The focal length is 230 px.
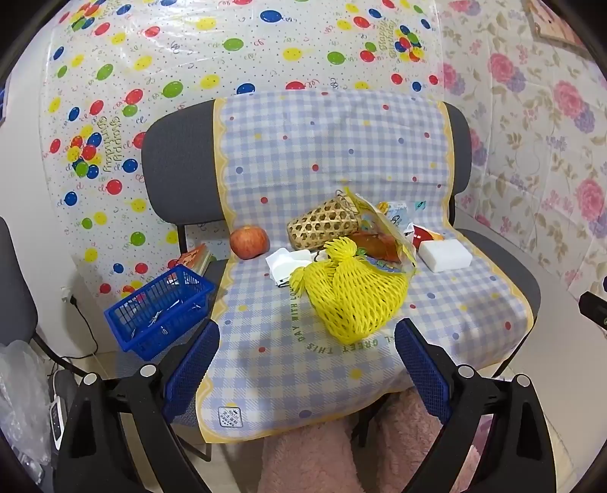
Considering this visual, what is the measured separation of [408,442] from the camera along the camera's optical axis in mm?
234

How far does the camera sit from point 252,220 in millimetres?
508

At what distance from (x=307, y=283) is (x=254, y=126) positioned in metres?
0.341

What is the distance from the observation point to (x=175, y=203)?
1.489 feet

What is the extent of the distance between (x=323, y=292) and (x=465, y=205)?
75.4 cm

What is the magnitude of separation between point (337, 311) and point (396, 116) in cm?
46.8

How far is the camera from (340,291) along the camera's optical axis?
300 mm

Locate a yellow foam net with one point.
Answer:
(353, 296)

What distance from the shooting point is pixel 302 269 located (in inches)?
13.87

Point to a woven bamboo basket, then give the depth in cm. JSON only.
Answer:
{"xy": [323, 224], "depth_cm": 43.9}

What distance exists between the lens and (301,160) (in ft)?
1.483

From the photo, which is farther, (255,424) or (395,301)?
(395,301)

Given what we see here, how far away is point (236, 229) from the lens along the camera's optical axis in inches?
19.26

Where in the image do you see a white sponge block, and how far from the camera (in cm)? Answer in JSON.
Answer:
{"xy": [446, 254], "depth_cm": 39.5}

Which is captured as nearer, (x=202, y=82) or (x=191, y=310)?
(x=191, y=310)

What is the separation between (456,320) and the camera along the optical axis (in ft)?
0.969

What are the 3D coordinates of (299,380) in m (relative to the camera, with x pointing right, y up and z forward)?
(-0.007, -0.146, 0.252)

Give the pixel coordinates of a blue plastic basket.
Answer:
(159, 311)

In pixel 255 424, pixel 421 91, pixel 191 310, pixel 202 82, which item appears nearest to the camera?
pixel 255 424

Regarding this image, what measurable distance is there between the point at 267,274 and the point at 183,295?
0.164 m

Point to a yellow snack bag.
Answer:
(383,235)

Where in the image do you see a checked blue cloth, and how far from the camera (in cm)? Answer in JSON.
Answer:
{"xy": [342, 152], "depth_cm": 46.1}

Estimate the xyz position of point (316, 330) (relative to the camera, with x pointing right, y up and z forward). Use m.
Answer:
(0.016, -0.099, 0.311)
